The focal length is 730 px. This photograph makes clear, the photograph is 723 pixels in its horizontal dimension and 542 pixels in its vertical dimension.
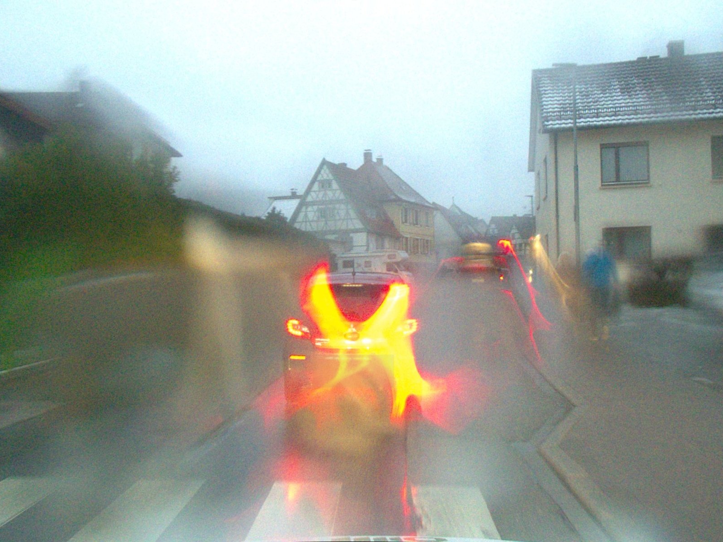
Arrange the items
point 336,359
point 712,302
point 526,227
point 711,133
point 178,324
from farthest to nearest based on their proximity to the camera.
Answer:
point 526,227 > point 711,133 > point 178,324 > point 712,302 > point 336,359

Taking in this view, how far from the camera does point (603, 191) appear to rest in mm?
24810

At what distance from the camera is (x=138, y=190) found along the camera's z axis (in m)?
17.1

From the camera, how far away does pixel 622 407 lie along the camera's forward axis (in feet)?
25.8

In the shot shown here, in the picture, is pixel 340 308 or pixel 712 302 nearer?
pixel 340 308

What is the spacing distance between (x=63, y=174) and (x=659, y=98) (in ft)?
64.9

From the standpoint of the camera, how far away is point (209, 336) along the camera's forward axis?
1770 centimetres

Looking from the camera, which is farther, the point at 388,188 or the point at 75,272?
the point at 388,188

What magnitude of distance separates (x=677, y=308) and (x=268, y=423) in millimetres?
14232

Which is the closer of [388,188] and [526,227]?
[526,227]

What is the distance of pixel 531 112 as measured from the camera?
3103 centimetres

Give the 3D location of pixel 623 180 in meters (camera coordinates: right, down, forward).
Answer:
(8.98, -2.97, 25.15)

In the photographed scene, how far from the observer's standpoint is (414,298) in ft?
26.3

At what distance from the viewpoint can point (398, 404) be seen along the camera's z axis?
25.9 feet

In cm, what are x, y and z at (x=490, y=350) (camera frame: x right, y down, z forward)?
(249, 146, 1409)

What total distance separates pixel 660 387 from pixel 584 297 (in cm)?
527

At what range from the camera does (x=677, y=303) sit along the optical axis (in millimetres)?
18674

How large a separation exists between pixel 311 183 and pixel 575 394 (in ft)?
189

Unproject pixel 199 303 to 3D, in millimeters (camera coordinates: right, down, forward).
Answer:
(-4511, 875, 20294)

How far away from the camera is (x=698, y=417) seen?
7.32m

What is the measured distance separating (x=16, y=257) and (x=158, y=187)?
4131 mm

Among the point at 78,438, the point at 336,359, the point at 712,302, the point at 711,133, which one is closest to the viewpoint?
the point at 336,359

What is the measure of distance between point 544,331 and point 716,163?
11502mm
